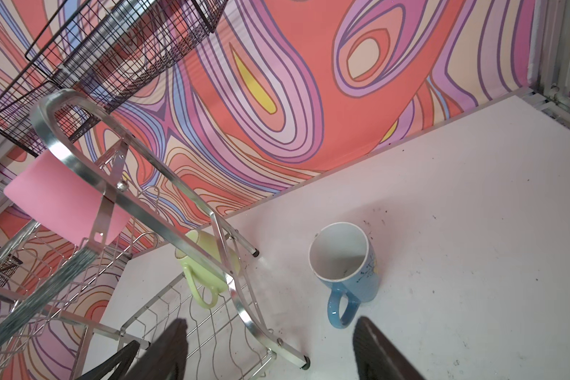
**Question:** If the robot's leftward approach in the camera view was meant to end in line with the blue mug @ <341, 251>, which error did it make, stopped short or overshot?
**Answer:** overshot

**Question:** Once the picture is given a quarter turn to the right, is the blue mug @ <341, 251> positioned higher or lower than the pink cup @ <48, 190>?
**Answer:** lower

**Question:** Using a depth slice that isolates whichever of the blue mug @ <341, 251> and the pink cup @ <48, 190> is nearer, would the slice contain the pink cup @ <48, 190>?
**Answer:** yes

